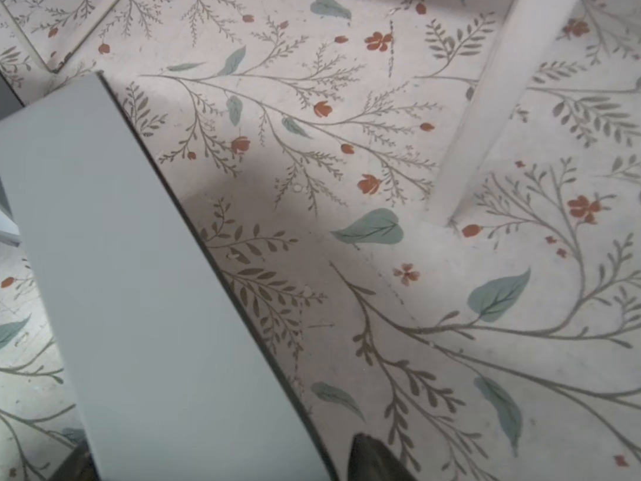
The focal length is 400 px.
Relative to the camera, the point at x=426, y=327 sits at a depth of 7.8 inches.
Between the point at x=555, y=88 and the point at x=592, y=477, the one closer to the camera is the point at x=592, y=477.
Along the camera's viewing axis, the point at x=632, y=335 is 7.9 inches out.
